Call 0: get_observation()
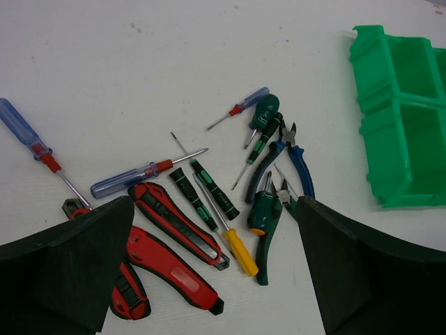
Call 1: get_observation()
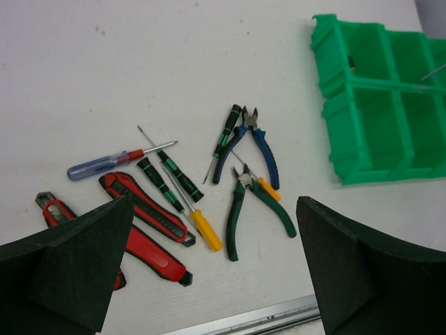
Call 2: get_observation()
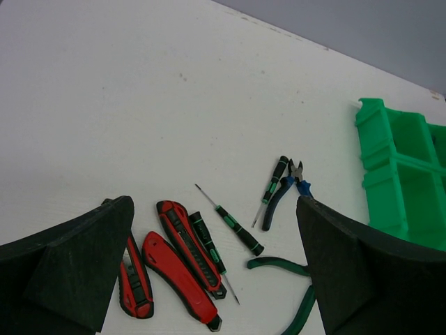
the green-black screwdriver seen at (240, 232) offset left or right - 30 mm to the right
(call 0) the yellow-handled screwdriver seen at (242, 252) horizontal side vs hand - right
